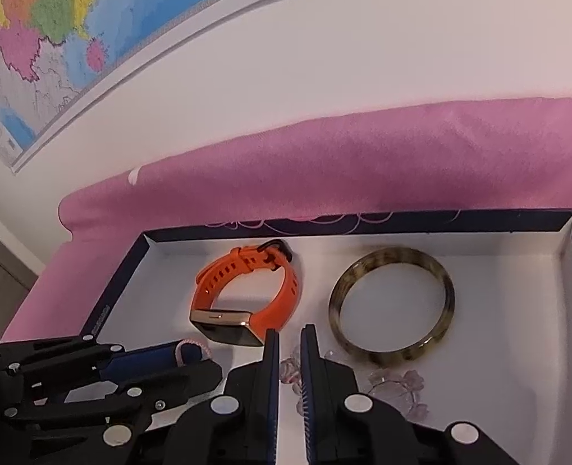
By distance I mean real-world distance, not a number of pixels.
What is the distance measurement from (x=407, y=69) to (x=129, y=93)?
246 millimetres

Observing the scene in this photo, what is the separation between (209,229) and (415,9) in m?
0.190

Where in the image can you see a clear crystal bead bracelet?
(391, 384)

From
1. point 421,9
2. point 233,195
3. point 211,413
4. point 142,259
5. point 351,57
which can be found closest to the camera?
point 211,413

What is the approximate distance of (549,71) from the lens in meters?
0.139

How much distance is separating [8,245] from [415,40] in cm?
151.8

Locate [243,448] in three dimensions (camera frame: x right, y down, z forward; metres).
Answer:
(-0.009, 0.045, 0.062)

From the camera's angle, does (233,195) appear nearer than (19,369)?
No

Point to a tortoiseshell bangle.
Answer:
(391,315)

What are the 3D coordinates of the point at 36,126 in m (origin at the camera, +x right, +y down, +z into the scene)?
(-0.362, -0.162, 0.389)

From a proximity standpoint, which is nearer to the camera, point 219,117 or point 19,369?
point 19,369

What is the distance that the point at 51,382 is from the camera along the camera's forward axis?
0.139 m

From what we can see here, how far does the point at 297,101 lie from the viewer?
0.771ft

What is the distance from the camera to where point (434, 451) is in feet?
0.193

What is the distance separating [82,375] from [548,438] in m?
0.224

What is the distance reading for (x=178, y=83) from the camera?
0.259 metres

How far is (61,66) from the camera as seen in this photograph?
280 millimetres

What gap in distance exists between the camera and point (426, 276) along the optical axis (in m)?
0.159

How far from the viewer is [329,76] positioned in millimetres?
210

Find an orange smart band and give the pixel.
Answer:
(248,301)
